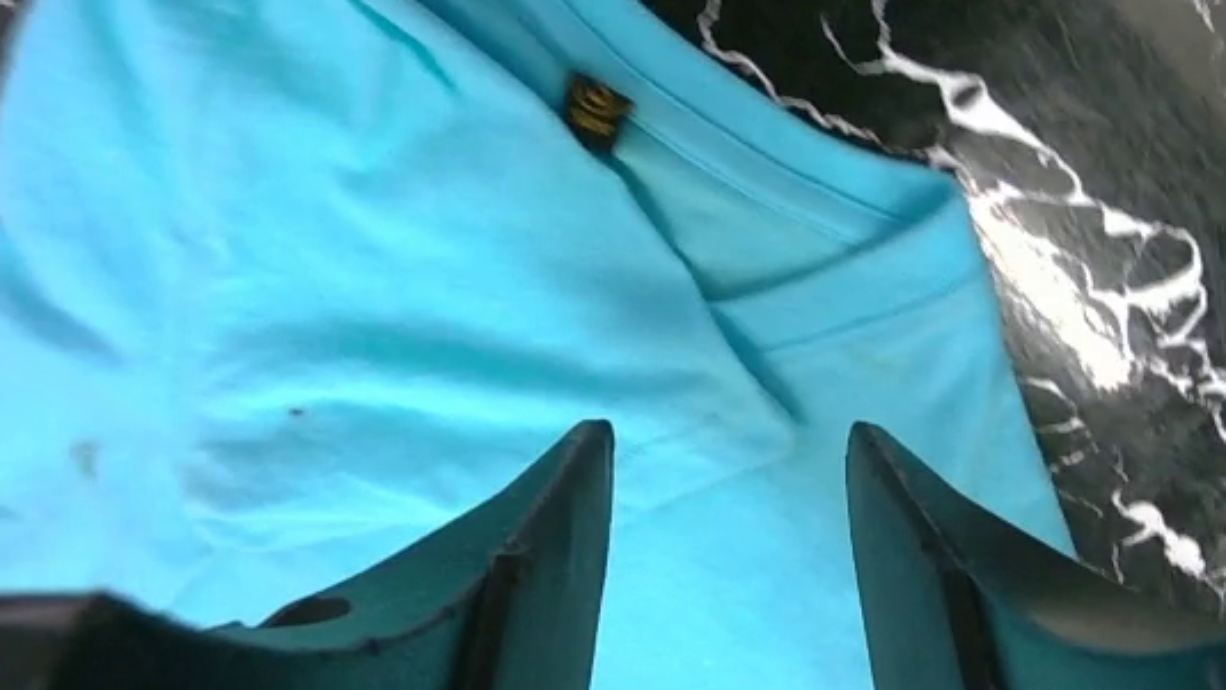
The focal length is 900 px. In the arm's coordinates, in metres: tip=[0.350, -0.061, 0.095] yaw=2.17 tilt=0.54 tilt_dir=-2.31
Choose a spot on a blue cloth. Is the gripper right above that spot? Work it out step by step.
Blue cloth: at (324, 276)
Spot straight below the gripper: (777, 292)
Error right in the picture ~ -0.123 m
Error up in the picture ~ 0.001 m
Picture right, in the arm's axes = (cos(yaw), sin(yaw)) = (cos(2.17), sin(2.17)) = (-0.564, 0.826)
Picture up, in the arm's axes = (-sin(yaw), cos(yaw)) = (-0.826, -0.564)
Move = error right * picture right + error up * picture up = -0.123 * (-0.564, 0.826) + 0.001 * (-0.826, -0.564) = (0.069, -0.102) m
Target = tip + move = (0.350, -0.061) + (0.069, -0.102) = (0.419, -0.163) m
Length of the move = sqrt(0.069**2 + (-0.102)**2) = 0.123 m
Lined up (within 0.02 m)? 0.123 >= 0.02, so no
